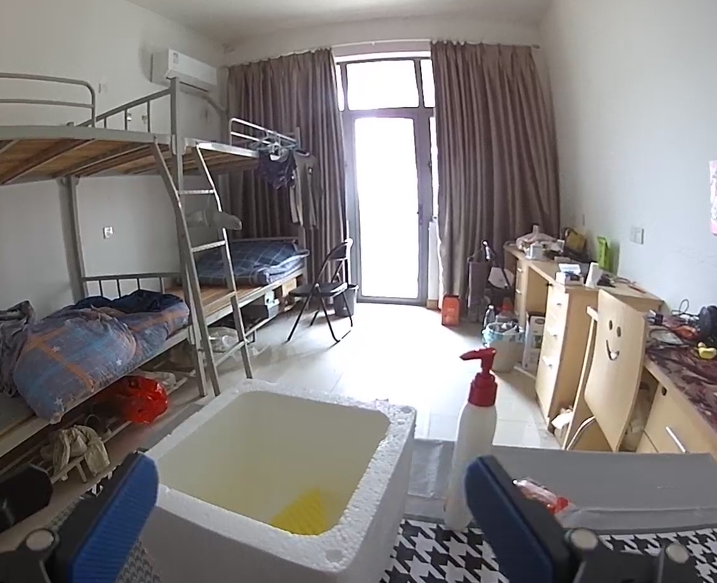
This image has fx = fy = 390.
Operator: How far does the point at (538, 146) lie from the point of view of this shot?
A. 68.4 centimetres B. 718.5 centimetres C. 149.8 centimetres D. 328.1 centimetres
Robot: D
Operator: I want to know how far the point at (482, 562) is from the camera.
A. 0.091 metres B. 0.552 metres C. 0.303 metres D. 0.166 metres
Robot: C
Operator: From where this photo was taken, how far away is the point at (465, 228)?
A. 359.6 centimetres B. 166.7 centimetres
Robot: A
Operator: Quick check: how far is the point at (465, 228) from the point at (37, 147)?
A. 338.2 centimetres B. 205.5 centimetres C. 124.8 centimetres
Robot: A
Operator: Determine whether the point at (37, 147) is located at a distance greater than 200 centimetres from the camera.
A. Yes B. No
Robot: B
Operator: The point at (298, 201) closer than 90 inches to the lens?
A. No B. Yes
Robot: A
